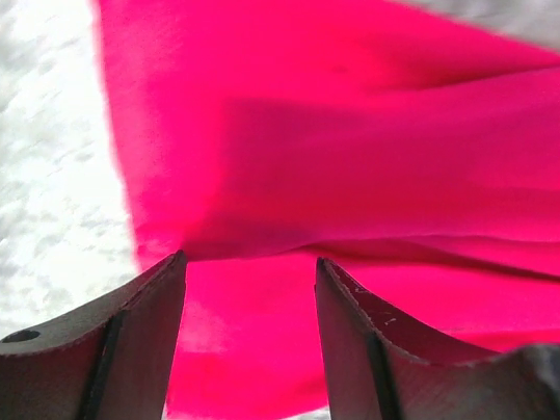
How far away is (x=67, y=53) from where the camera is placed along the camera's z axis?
0.13 m

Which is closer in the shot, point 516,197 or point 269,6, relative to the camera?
point 269,6

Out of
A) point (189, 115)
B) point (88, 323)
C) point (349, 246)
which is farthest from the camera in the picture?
point (349, 246)

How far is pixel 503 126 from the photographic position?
0.13 m

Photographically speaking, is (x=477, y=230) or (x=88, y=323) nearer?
(x=88, y=323)

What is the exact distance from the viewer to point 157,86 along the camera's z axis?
134 millimetres

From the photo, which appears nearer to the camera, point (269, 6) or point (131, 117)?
point (269, 6)

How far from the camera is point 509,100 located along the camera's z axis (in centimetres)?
12.3

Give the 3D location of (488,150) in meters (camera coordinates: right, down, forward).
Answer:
(0.069, -0.020, 0.136)

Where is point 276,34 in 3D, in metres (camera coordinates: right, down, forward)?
(-0.001, -0.052, 0.122)

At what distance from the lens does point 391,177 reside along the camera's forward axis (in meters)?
0.14

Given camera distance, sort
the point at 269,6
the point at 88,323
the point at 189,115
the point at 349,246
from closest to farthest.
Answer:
1. the point at 88,323
2. the point at 269,6
3. the point at 189,115
4. the point at 349,246

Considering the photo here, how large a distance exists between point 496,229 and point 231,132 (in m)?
0.10

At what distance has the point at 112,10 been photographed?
0.400 ft

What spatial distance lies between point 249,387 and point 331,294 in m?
0.11

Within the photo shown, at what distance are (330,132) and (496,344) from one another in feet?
0.39

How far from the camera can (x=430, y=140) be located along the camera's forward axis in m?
0.14

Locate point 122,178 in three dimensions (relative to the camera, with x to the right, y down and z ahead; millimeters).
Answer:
(-61, -12, 156)

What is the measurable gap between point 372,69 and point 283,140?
0.121ft

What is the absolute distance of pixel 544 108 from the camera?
0.410ft

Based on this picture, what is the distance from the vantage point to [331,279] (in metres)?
0.12

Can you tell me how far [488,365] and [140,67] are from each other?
0.13 meters
